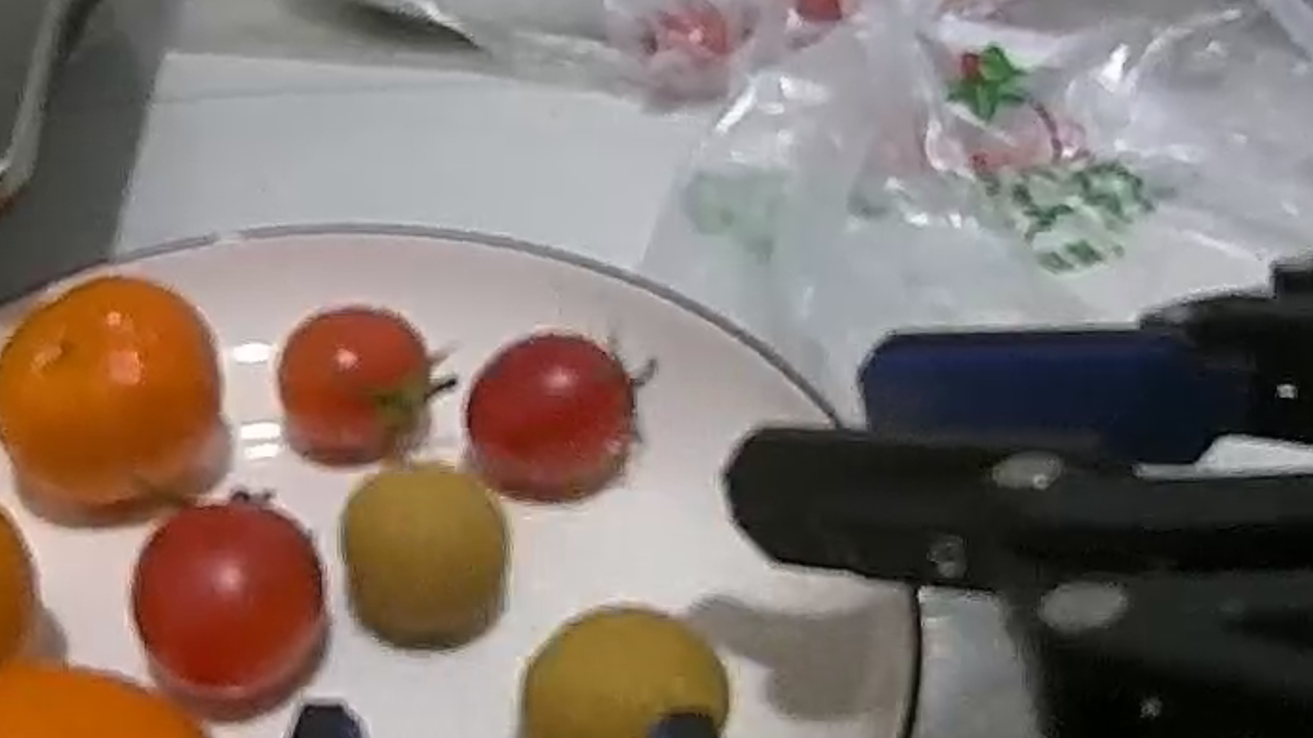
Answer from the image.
Not the length, the width: how wide is the tomato located at column 231, row 611 (meters)? No need to be exact.
0.03 metres
Please tell me the depth of the tomato located at column 231, row 611 as seen from the camera. I need it in meters. No need to be exact.
0.15 metres
